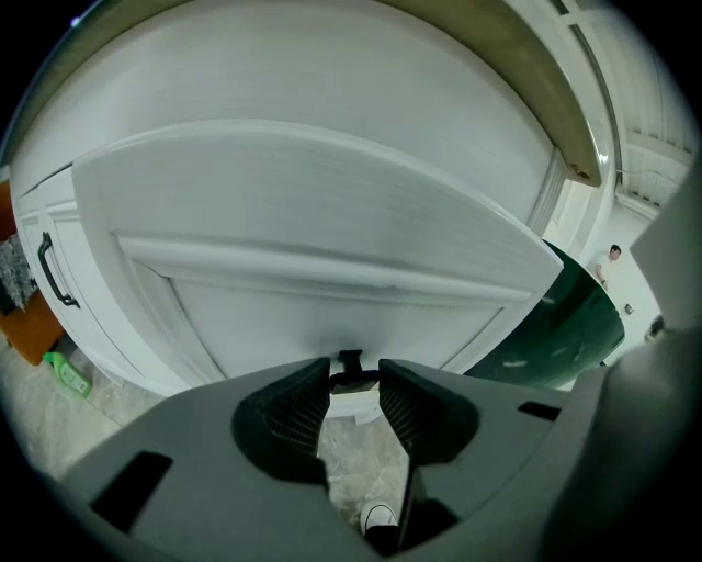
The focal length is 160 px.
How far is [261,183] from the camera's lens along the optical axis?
0.139 feet

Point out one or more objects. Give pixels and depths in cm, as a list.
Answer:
- drawer [330,221]: 5.4 cm

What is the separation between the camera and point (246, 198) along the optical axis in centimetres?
4.4

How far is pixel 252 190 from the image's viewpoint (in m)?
0.043

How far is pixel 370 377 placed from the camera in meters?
0.094

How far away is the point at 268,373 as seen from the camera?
0.067m

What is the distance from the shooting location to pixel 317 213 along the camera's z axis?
51mm
